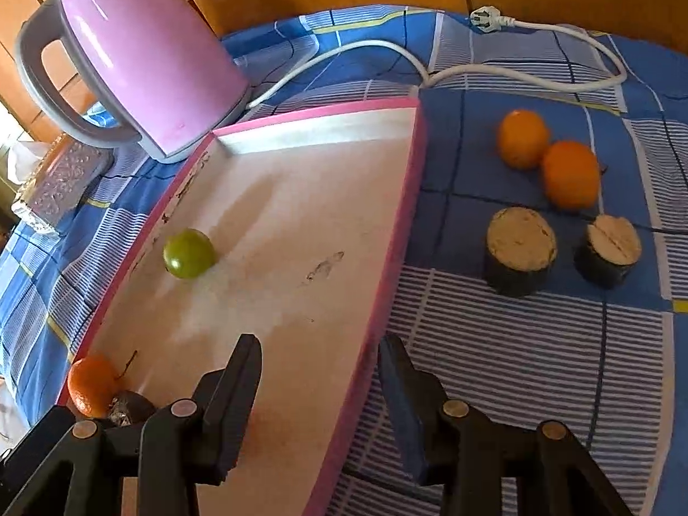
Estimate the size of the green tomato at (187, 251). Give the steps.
Real size ≈ 3.0 cm
Endpoints: (177, 232), (199, 275)
Size in the image = √((199 - 177)² + (275 - 232)²) = 48 px
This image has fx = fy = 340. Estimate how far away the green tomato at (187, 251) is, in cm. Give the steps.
Depth = focal length × real size / size in the image = 340 × 3.0 / 48 = 21.2 cm
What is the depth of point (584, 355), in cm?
11.3
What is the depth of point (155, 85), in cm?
27.7
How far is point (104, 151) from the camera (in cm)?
47.0
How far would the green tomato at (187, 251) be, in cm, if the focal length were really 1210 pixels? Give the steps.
Depth = focal length × real size / size in the image = 1210 × 3.0 / 48 = 75.6 cm
